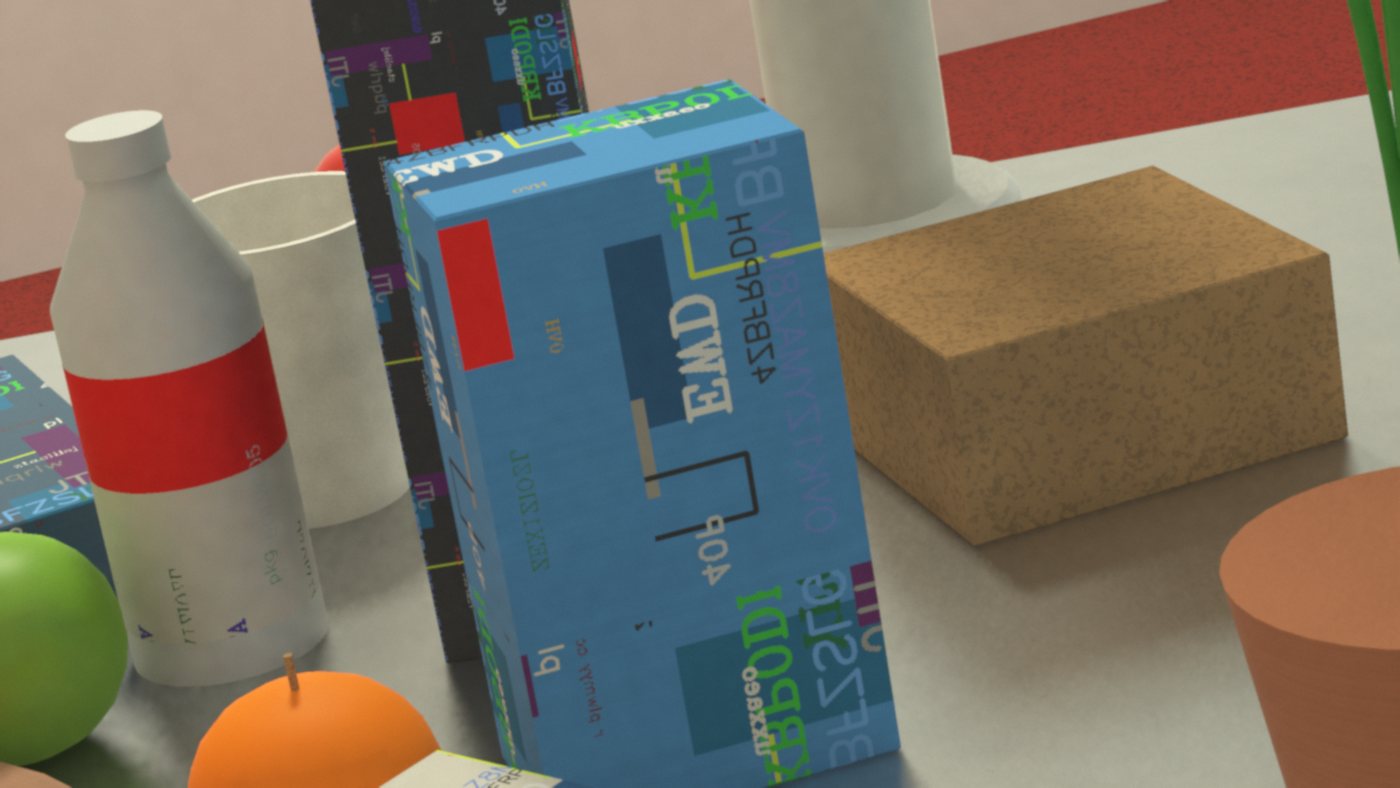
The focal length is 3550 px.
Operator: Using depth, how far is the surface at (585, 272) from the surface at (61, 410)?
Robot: roughly 15.7 inches
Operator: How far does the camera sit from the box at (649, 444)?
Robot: roughly 37.5 inches
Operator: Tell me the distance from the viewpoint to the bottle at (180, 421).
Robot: roughly 43.0 inches
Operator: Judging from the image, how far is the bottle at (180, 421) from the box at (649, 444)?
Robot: roughly 8.0 inches
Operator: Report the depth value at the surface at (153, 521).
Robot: roughly 43.4 inches
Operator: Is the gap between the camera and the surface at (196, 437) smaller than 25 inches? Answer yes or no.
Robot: no
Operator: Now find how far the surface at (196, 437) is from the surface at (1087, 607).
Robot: roughly 10.9 inches
